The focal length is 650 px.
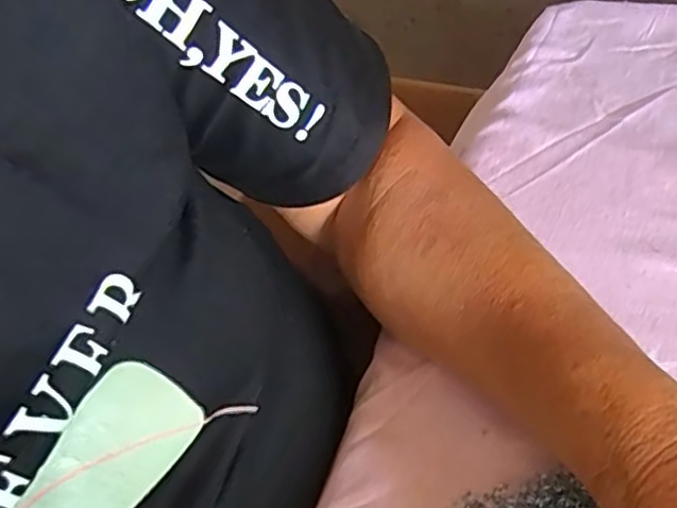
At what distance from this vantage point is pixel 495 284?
25.1 cm

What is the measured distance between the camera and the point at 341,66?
11.27 inches

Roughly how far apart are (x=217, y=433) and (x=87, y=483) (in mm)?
48

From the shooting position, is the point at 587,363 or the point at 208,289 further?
the point at 208,289

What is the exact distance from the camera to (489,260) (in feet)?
0.84

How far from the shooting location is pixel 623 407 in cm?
19.5

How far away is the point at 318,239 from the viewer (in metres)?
0.35

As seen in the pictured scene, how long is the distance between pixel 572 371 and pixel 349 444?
0.12 m

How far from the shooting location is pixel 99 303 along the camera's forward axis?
0.21 metres

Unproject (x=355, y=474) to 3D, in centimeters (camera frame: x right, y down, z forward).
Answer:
(0.9, 9.6, 28.4)

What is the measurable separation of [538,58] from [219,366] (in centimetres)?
31.8

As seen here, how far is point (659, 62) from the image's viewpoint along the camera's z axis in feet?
1.37

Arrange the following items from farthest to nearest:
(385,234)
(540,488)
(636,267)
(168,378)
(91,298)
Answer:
(636,267) → (385,234) → (540,488) → (168,378) → (91,298)

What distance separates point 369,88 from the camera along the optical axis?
301 mm

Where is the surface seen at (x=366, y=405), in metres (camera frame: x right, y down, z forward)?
(0.014, 0.071, 0.305)

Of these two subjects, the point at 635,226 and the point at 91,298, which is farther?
the point at 635,226

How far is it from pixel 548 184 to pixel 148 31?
23.3 cm

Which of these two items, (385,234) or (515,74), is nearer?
(385,234)

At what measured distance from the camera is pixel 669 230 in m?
0.33

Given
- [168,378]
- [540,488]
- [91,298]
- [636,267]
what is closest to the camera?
[91,298]

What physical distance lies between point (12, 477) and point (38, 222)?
0.07 metres

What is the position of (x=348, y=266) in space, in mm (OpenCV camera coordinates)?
(6, 6, 317)

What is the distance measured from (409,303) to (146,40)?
0.456 ft
